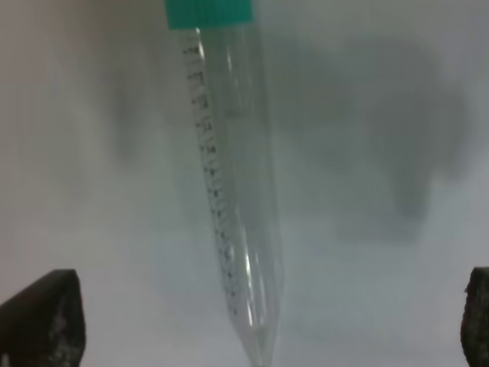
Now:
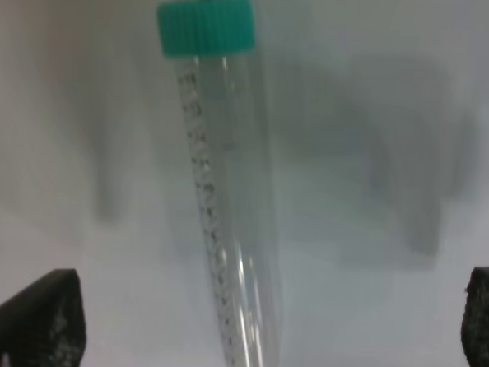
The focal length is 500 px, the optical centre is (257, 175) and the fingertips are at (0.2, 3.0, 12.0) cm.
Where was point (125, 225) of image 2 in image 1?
[133, 186]
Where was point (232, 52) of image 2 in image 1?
[231, 24]
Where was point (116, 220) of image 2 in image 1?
[125, 178]
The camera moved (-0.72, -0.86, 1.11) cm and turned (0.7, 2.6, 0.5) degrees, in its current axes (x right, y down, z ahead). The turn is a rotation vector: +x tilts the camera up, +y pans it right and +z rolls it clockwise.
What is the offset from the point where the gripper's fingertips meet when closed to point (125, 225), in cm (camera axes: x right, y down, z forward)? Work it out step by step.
Match in image 1: (133, 186)
Lens distortion: small
Corrected for the turn = (133, 186) rotated by (-0.7, -2.6, -0.5) degrees = (109, 193)
Disparity in y = 193 − 225 = -32 px
Pixels from centre = 193 − 175 = 18 px
Depth = (focal length × move down − pixels from centre × move ahead) ÷ disparity = (500 × (-0.86) − 18 × 1.11) ÷ (-32) = (-430 − 19.98) ÷ (-32) = -449.98 ÷ (-32) = 14.1 cm
Right of the camera = (x − centre x) × depth ÷ focal length = (125 − 257) × 14.1 ÷ 500 = -3.7 cm
Down from the camera = (y − centre y) × depth ÷ focal length = (225 − 175) × 14.1 ÷ 500 = 1.4 cm
From the fingertips = (right, down, depth) − fingertips = (-3.7, 1.4, 14.1) − (0.2, 3.0, 12.0) = (-3.9, -1.6, 2.1) cm
Between the fingers? no
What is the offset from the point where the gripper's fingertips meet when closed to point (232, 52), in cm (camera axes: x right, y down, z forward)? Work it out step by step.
Match in image 1: (231, 24)
Lens distortion: small
Corrected for the turn = (231, 24) rotated by (-0.7, -2.6, -0.5) degrees = (207, 30)
Disparity in x = 207 − 232 = -25 px
Pixels from centre = 207 − 257 = -50 px
Depth = (focal length × move right − pixels from centre × move ahead) ÷ disparity = (500 × (-0.72) − (-50) × 1.11) ÷ (-25) = (-360 − (-55.5)) ÷ (-25) = -304.5 ÷ (-25) = 12.2 cm
Right of the camera = (x − centre x) × depth ÷ focal length = (232 − 257) × 12.2 ÷ 500 = -0.6 cm
Down from the camera = (y − centre y) × depth ÷ focal length = (52 − 175) × 12.2 ÷ 500 = -3.0 cm
From the fingertips = (right, down, depth) − fingertips = (-0.6, -3.0, 12.2) − (0.2, 3.0, 12.0) = (-0.8, -6.0, 0.2) cm
Between the fingers? no
